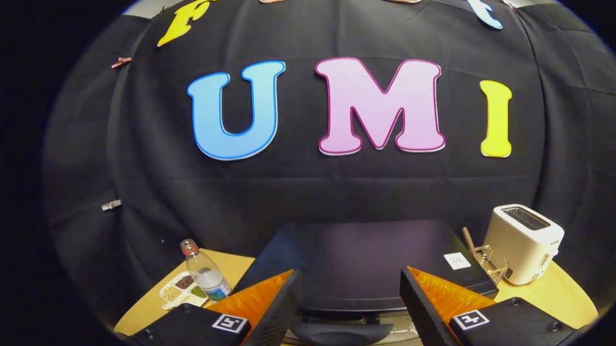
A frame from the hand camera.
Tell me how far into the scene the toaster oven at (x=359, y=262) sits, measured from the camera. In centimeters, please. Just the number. 26.8
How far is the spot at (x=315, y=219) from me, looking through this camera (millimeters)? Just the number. 589
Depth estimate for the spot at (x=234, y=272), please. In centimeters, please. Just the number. 55.7
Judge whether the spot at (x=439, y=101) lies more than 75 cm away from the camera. no
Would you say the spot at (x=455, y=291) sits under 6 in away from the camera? yes
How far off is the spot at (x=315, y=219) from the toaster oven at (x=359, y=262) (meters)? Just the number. 0.325
